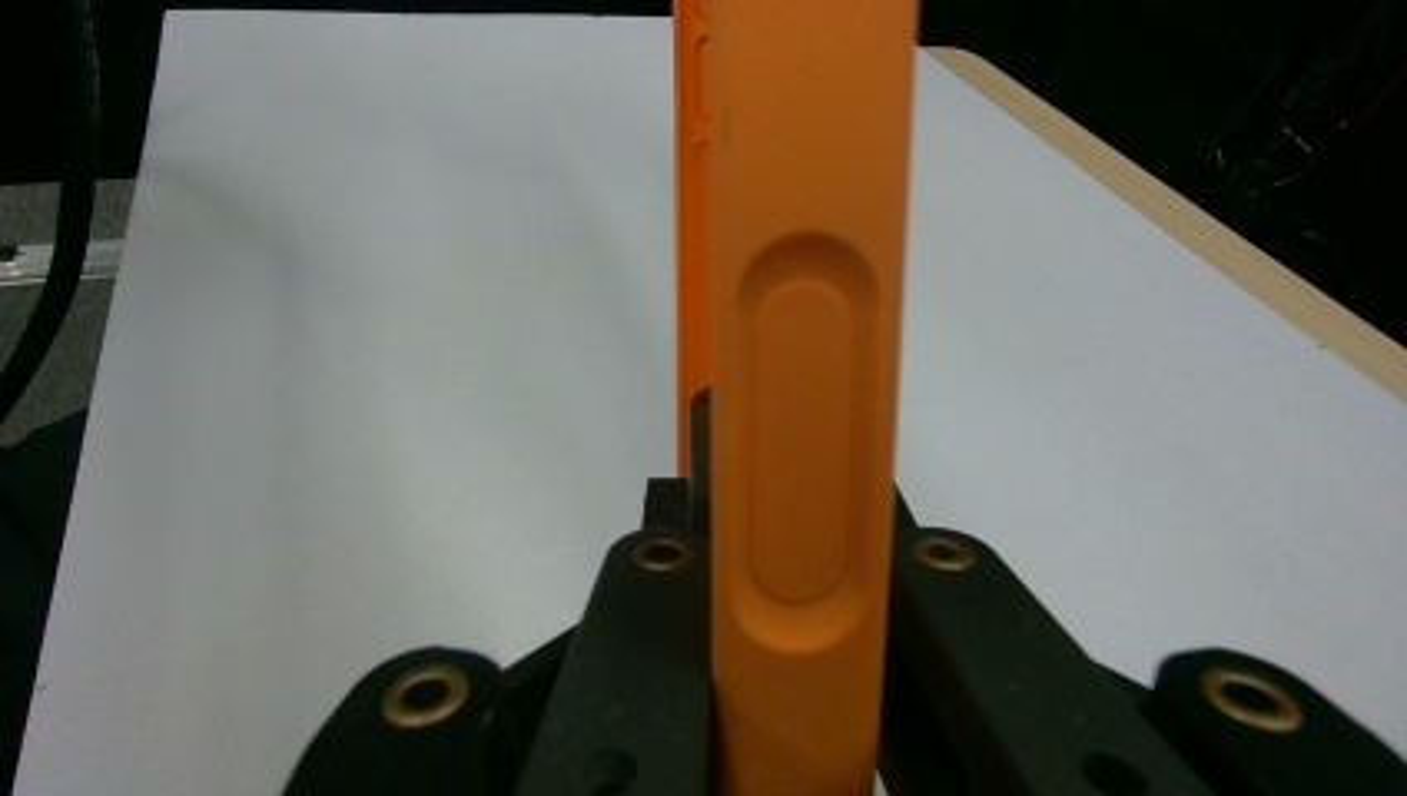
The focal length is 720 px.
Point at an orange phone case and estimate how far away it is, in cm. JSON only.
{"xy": [814, 58], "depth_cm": 4.4}
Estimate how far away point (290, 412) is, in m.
0.23
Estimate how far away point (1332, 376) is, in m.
0.33
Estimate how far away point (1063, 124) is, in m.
0.53
